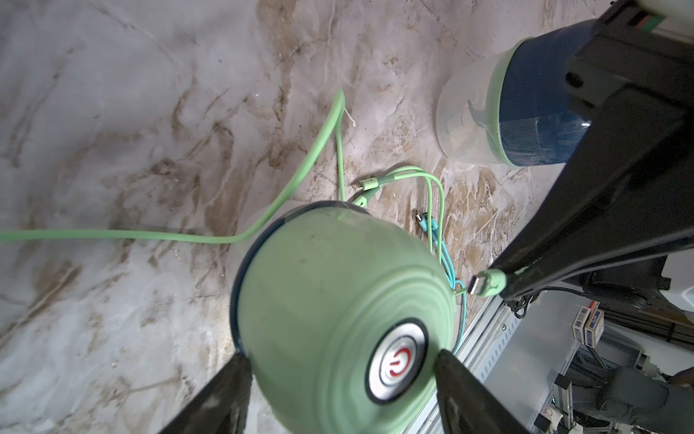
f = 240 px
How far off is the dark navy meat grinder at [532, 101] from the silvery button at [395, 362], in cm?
18.1
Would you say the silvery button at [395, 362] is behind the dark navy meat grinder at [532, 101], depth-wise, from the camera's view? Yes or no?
no
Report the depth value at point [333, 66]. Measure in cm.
16.9
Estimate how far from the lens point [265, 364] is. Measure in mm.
77
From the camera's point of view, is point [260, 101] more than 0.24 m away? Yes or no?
no
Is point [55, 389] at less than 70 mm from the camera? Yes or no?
no
